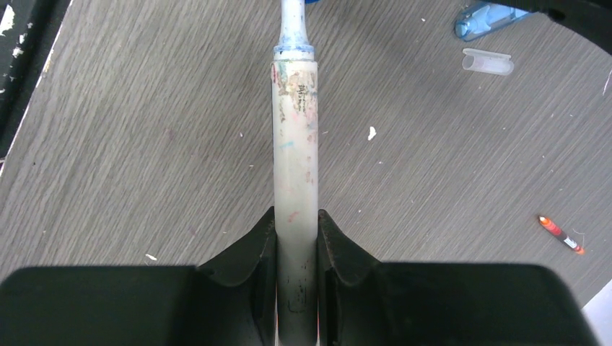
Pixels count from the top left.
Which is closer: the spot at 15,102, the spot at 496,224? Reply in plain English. The spot at 15,102, by the look of it.
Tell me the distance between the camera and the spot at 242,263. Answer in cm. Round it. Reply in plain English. 8 cm.
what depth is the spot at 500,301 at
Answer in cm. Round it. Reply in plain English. That's 3 cm.
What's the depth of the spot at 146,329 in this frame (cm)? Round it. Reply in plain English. That's 3 cm.
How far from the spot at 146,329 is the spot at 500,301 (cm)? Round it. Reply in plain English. About 4 cm apart.
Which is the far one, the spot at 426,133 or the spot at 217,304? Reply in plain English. The spot at 426,133.
